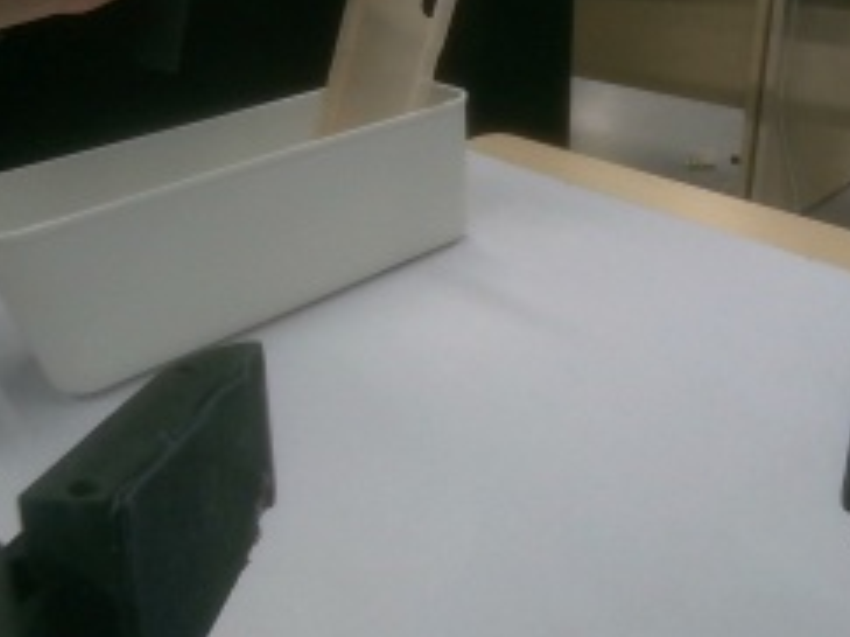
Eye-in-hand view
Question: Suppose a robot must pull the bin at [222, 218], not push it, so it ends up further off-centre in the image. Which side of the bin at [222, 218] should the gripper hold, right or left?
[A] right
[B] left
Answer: B

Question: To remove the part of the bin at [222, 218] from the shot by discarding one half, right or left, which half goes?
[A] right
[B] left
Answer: B

